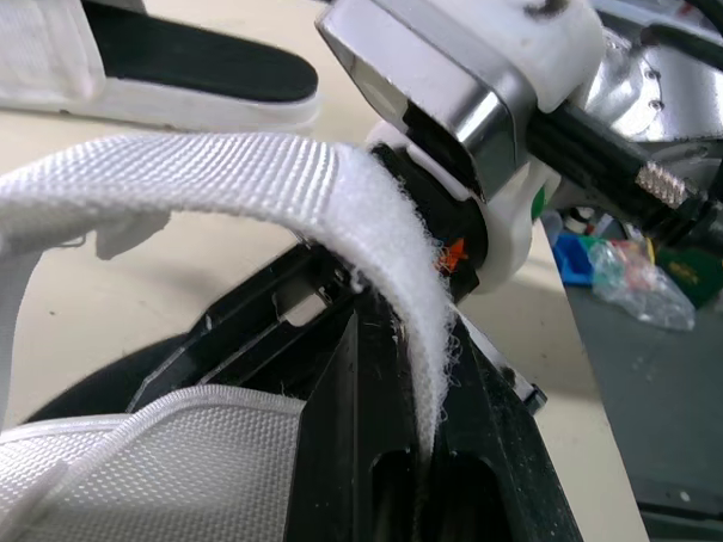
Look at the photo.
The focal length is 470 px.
Say the depth of the surface at (79, 22). I need it in inches.
Answer:
8.3 inches
Next, the distance between the surface at (397, 377) and the surface at (276, 337). I need it in inches.
Answer:
2.3 inches
Distance, the surface at (573, 339) to the surface at (504, 142) in inches?
Answer:
7.1 inches
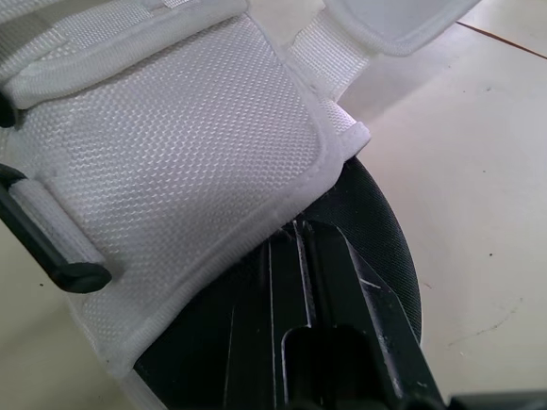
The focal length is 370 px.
Say the depth of the surface at (157, 224). I need it in inches.
Answer:
3.1 inches
Next, the distance between the surface at (442, 63) and the surface at (157, 224). I need it in inches.
Answer:
8.4 inches
Distance, the surface at (491, 242) to the surface at (366, 172) in inches?
Answer:
2.5 inches
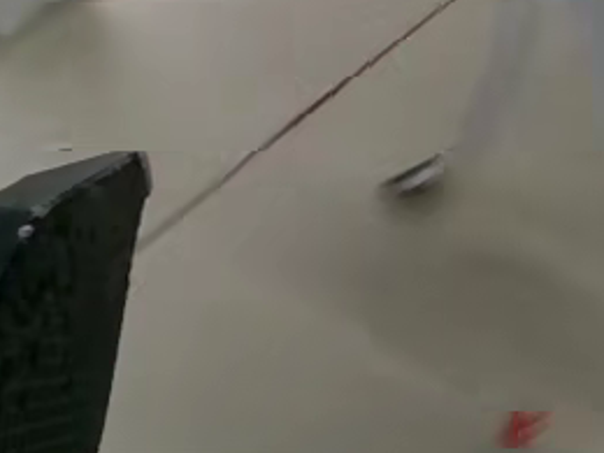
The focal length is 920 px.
Say the depth of the surface at (279, 163). I need it in inches.
Answer:
11.6 inches
Next, the distance between the surface at (214, 217) and the surface at (42, 261). I need it in inches.
Answer:
8.0 inches
Distance, the surface at (170, 240) to the surface at (279, 163) in inches?
Answer:
1.8 inches
